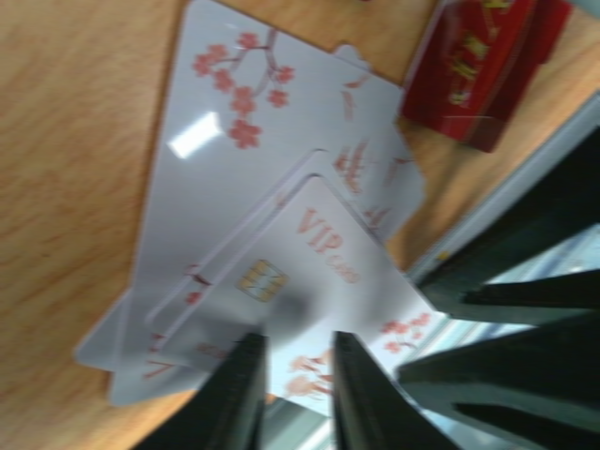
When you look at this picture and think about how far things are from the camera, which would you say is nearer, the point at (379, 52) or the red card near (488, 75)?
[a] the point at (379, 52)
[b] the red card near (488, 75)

a

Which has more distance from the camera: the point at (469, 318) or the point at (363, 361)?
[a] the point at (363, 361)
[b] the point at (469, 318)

b

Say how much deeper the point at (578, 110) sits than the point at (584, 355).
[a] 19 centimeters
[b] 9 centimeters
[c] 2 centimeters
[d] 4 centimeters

b

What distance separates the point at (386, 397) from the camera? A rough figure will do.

6 centimeters

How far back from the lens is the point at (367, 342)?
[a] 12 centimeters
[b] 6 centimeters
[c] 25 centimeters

a

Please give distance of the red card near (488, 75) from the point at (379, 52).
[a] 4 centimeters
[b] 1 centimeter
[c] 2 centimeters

a

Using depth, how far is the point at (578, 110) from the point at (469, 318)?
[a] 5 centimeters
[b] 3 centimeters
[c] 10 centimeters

c

